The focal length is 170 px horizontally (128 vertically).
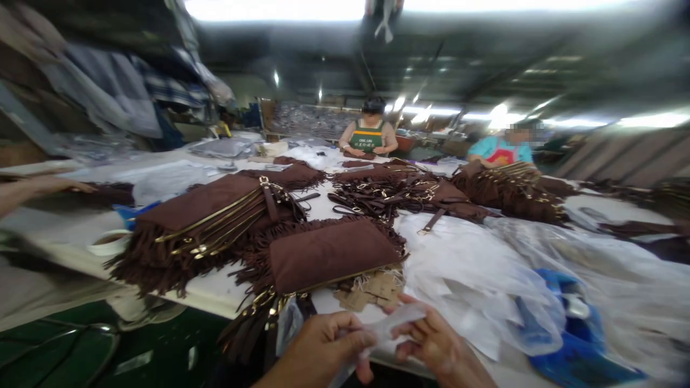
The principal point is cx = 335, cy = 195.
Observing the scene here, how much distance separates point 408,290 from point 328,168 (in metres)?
1.067

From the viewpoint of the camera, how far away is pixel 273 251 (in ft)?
1.236

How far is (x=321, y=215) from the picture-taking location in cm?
62.7

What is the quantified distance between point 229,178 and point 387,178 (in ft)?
2.559

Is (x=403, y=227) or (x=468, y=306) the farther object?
(x=403, y=227)

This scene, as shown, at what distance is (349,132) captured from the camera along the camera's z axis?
175.1 cm

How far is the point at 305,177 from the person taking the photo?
96.2 cm

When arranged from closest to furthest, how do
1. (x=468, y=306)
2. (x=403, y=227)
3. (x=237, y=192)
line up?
(x=468, y=306)
(x=237, y=192)
(x=403, y=227)

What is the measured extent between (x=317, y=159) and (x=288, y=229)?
812 mm

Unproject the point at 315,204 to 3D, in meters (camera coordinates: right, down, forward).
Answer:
(-0.086, 0.049, 0.728)

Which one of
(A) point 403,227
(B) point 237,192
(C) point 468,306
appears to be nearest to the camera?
(C) point 468,306

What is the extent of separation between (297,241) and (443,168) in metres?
1.412

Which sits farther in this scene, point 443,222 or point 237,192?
point 443,222

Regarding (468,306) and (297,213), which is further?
(297,213)

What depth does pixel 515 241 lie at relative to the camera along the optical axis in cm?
47.7

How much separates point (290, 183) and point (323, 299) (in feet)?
2.275

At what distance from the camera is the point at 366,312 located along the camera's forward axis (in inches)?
12.97

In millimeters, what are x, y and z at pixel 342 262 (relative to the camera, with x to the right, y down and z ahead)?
(15, 188, 358)

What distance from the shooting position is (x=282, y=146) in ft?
4.694

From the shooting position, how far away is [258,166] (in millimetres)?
1090

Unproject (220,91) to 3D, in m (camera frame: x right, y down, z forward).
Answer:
(-0.853, -1.030, 1.251)

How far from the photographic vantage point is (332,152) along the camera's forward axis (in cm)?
136.5

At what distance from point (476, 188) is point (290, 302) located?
0.940 meters
